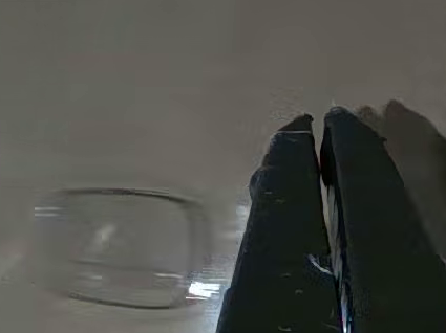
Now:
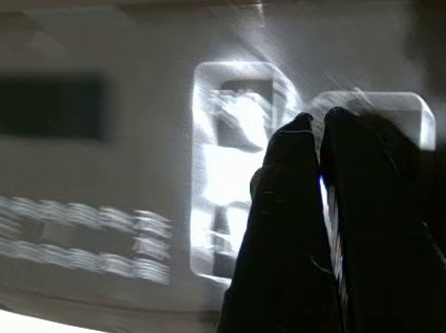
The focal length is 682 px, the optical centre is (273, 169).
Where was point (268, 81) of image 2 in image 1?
out of view
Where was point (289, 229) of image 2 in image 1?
on the gripper
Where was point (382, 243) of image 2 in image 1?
on the gripper
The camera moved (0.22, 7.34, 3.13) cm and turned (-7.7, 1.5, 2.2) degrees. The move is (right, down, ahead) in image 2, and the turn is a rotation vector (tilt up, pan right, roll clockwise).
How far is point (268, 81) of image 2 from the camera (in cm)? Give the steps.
In image 1: out of view, so can't triangulate
Estimated depth ≈ 14.2 cm
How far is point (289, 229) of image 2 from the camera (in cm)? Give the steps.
In image 1: it moves with the camera, so can't triangulate
Estimated depth ≈ 10.6 cm
